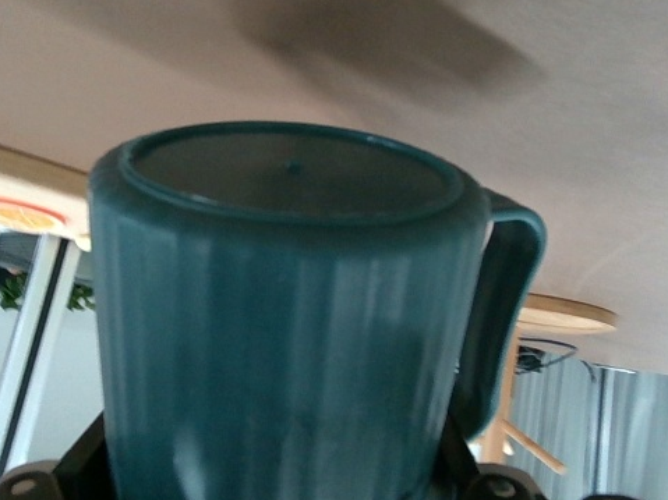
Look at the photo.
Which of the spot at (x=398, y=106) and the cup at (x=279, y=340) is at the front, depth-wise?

The cup at (x=279, y=340) is closest.

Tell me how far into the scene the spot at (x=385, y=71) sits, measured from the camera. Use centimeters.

The depth is 13.6 centimeters.

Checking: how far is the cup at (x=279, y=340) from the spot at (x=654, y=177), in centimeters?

Around 14.4 centimeters.

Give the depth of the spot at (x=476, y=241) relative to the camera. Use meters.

0.096 meters or so.

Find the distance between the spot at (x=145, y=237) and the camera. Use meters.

Depth: 0.081 meters.

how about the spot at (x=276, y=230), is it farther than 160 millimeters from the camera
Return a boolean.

false

